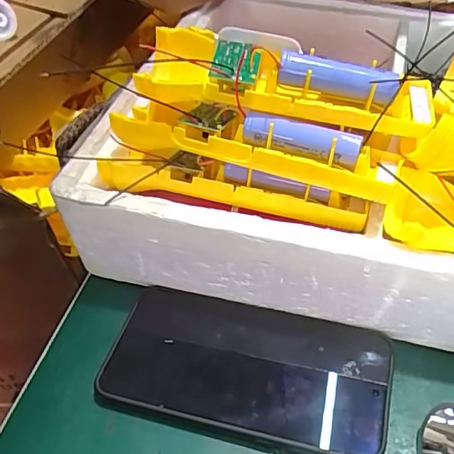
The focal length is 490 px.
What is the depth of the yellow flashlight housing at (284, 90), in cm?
27.8
